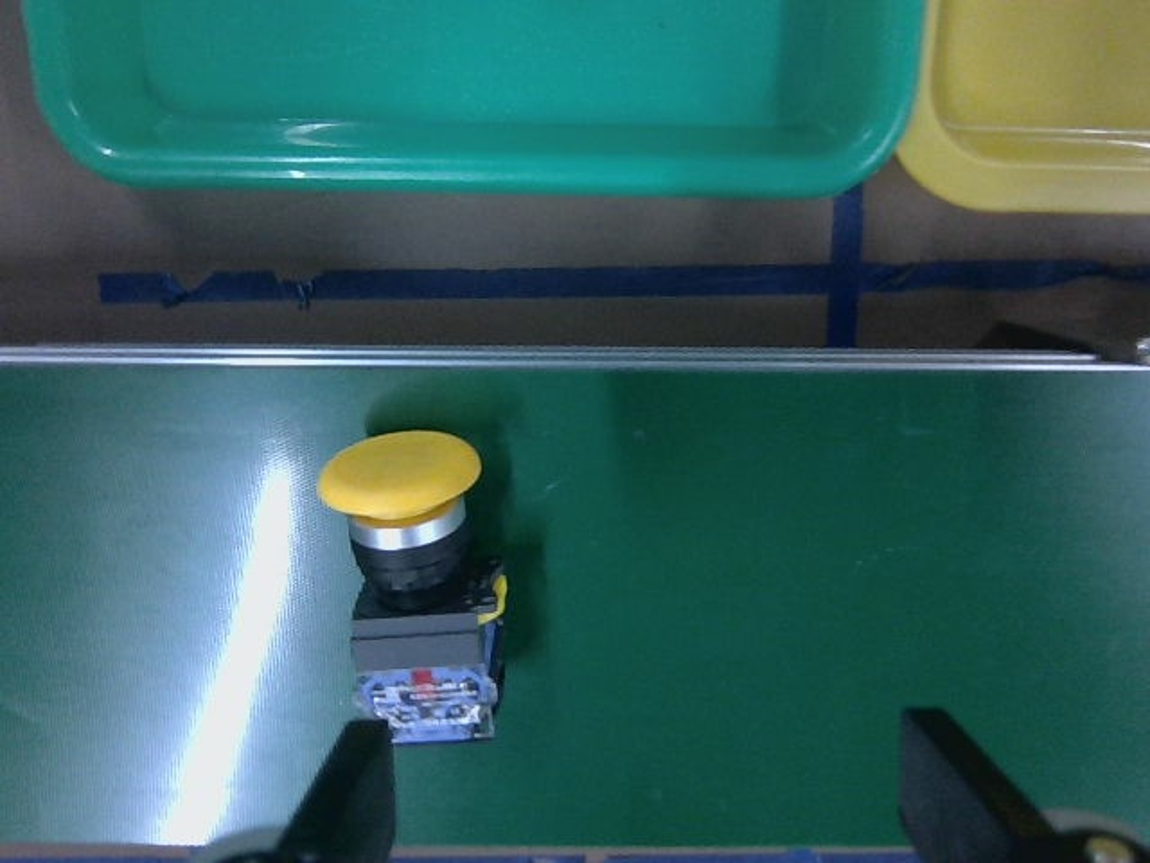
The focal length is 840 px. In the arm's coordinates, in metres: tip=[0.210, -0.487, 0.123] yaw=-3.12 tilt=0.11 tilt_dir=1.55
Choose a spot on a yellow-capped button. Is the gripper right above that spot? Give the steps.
Yellow-capped button: at (389, 477)
Going straight down, the gripper lands at: (622, 581)
Offset right in the image ≈ -0.057 m
Offset up in the image ≈ 0.038 m
Image right, in the arm's axes = (cos(yaw), sin(yaw)) = (cos(-3.12), sin(-3.12)) = (-1.000, -0.022)
Image up, in the arm's axes = (-sin(yaw), cos(yaw)) = (0.022, -1.000)
Move = offset right × image right + offset up × image up = -0.057 × (-1.000, -0.022) + 0.038 × (0.022, -1.000) = (0.058, -0.037) m
Goal = tip + move = (0.210, -0.487) + (0.058, -0.037) = (0.268, -0.524) m
Length of the move = √(0.058² + (-0.037)²) = 0.069 m
Lined up (within 0.02 m)? 0.069 ≥ 0.02, so no
